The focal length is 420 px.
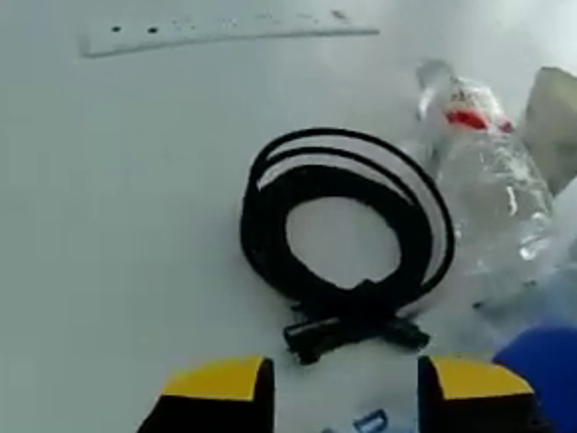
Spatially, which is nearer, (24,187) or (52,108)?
(24,187)

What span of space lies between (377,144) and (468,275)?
97mm

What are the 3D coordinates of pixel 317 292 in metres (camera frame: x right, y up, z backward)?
(0.013, -0.036, -0.194)

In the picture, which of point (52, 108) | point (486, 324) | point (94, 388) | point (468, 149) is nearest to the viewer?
point (94, 388)

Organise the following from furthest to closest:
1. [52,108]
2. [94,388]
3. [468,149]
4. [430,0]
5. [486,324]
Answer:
[430,0] → [52,108] → [468,149] → [486,324] → [94,388]

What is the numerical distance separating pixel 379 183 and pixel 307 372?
12.0 cm

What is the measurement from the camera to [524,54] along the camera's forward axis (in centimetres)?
38.4

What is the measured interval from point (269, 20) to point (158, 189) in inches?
8.56

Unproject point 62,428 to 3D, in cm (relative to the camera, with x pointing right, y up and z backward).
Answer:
(-10.5, -9.6, -15.1)

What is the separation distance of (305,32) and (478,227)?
9.39 inches

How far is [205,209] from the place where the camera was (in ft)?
0.755

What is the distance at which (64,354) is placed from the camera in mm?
172

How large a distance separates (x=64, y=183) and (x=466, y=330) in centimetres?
24.0

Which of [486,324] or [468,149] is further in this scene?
[468,149]

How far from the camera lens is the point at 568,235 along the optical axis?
9.19 inches

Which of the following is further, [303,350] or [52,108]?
[52,108]

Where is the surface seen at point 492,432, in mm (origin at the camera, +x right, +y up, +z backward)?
(36, -43, -66)

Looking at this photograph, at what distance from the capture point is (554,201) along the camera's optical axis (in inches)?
9.93

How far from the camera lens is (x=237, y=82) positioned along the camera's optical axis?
0.301 metres

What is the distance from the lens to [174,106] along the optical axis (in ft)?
0.916

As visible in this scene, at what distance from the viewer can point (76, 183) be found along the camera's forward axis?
0.761 ft

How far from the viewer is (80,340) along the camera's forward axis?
17.8 centimetres
